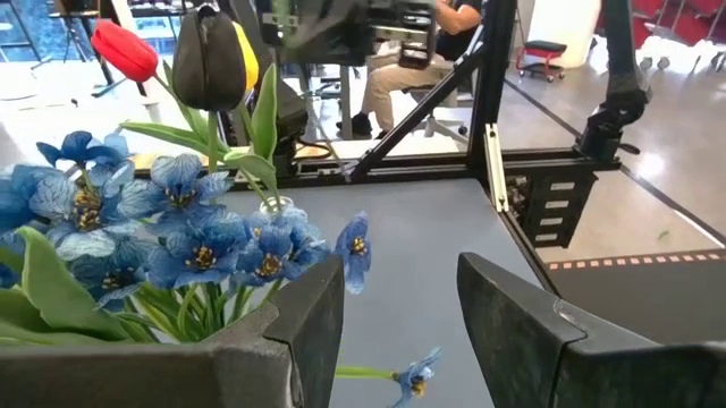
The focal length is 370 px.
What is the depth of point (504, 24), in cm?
53.3
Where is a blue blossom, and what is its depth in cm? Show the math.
Pixel: (354, 244)
Edge pixels: (350, 222), (357, 292)
Size in the image = √((357 - 350)² + (292 - 222)²) = 70 px
True size ≈ 3.3 cm
Distance = focal length · true size / size in the image = 370 · 3.3 / 70 = 17.4 cm
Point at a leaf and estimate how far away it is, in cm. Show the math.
Pixel: (64, 302)
Edge pixels: (40, 312), (76, 281)
Size in the image = √((76 - 40)² + (312 - 281)²) = 48 px
True size ≈ 1.5 cm
Distance = focal length · true size / size in the image = 370 · 1.5 / 48 = 11.6 cm
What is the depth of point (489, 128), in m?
0.620
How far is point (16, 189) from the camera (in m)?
0.123
